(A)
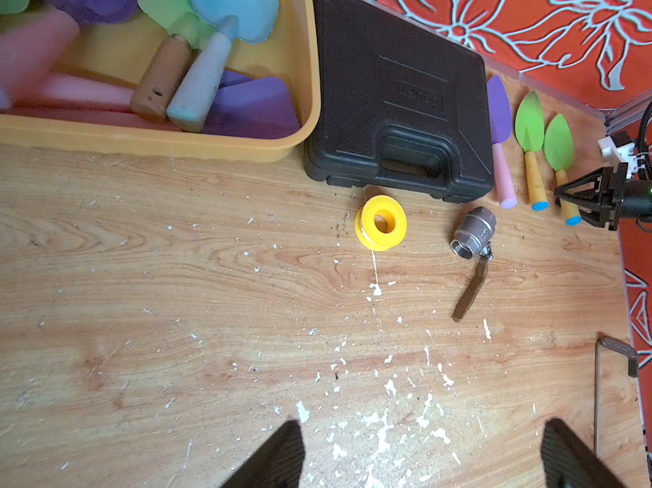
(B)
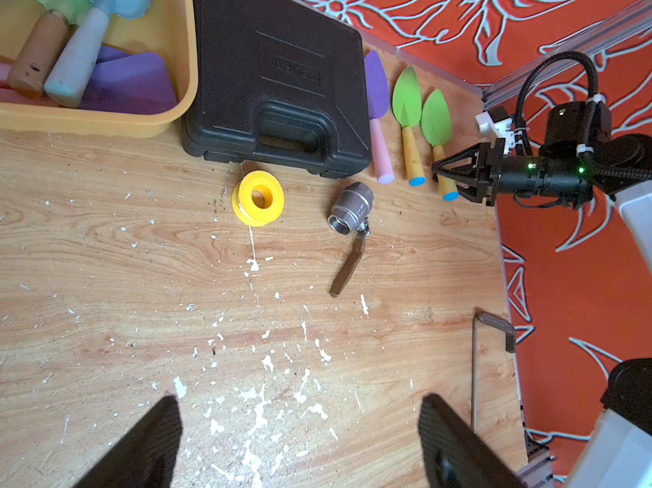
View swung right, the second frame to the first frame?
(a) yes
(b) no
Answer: (b)
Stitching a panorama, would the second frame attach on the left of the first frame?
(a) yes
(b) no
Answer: (b)
